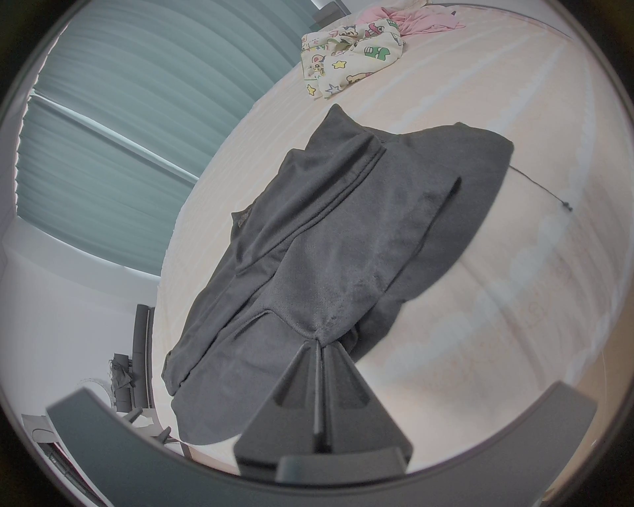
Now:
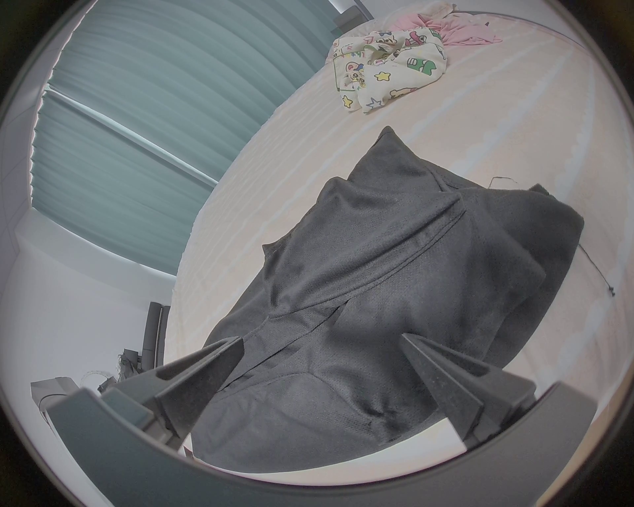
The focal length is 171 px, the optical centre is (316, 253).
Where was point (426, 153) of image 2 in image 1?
[369, 121]
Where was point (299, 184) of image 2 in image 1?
[267, 164]
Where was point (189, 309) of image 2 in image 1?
[172, 298]
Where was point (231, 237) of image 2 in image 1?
[209, 221]
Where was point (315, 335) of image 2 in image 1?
[272, 280]
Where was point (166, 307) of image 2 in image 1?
[153, 308]
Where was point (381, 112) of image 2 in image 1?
[339, 96]
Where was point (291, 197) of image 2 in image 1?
[261, 176]
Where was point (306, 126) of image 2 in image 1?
[278, 115]
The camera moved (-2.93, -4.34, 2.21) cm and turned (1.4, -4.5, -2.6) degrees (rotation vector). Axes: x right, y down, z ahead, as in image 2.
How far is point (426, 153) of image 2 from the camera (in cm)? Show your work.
Match in image 1: (369, 121)
Lens distortion: too large to triangulate
Depth by eye ≈ 13.6 cm
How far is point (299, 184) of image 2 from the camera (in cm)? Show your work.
Match in image 1: (267, 164)
Lens distortion: too large to triangulate
Depth by eye ≈ 26.6 cm
